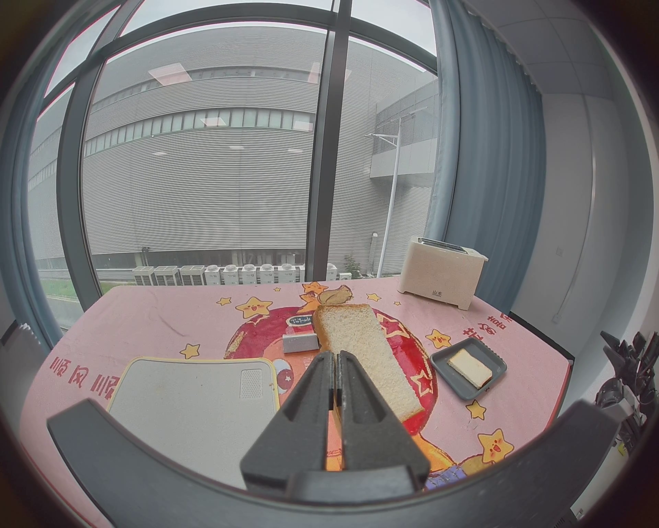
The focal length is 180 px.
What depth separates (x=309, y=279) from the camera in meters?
0.877

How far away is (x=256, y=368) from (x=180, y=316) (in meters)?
0.235

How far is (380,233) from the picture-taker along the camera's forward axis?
0.911 metres

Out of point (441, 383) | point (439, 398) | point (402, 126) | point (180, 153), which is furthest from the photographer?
point (402, 126)

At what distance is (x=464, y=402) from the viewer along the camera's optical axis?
202 mm

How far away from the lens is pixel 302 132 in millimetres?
644

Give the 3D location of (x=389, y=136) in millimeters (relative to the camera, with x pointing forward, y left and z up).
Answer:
(733, -288, 619)

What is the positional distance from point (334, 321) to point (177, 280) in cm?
94.4

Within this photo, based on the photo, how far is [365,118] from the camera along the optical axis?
675mm

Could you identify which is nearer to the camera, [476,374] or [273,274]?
[476,374]

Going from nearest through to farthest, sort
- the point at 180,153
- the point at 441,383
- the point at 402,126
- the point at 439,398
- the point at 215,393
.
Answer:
1. the point at 215,393
2. the point at 439,398
3. the point at 441,383
4. the point at 180,153
5. the point at 402,126

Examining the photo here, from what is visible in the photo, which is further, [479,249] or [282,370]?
[479,249]

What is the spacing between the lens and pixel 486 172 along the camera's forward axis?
0.652m

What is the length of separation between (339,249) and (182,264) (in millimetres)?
759

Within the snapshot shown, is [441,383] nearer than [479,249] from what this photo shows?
Yes

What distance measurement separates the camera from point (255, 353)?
281mm

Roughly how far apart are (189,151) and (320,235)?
67.6 cm

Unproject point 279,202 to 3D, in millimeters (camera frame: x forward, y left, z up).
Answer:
(734, 213, 269)

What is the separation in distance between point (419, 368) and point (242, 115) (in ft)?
3.201

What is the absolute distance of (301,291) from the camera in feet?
1.631

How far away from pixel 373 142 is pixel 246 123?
1.837 ft

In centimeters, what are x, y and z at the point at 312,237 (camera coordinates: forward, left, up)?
(81.0, 7.6, 12.5)

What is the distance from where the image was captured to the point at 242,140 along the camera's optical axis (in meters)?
0.595
